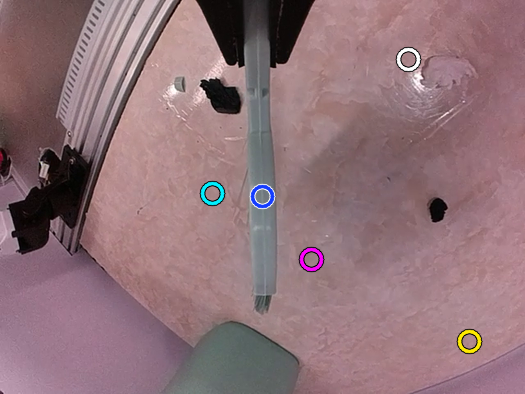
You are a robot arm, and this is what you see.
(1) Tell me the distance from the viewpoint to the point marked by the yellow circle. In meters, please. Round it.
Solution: 0.33 m
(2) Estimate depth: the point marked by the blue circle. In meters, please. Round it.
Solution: 0.10 m
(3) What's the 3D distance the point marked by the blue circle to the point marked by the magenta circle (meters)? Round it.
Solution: 0.28 m
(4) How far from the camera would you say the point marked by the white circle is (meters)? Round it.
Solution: 0.22 m
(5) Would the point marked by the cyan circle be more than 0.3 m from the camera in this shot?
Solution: yes
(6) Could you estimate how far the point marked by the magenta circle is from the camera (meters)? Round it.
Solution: 0.36 m
